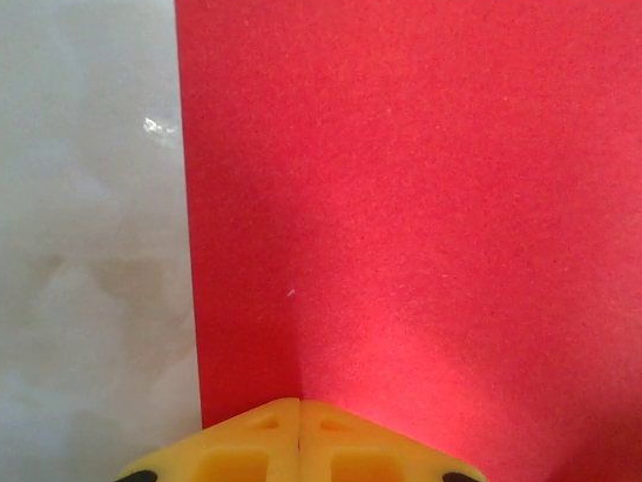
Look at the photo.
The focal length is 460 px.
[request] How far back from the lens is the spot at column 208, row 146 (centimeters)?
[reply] 6.7 cm
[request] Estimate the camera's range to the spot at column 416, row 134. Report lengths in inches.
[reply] 3.0 in
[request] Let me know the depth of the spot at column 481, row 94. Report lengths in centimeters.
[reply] 7.7 cm
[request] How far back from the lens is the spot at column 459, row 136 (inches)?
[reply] 3.1 in
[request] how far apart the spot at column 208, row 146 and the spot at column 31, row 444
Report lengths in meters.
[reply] 0.053 m
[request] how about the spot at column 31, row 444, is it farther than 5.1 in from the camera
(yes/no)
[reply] no
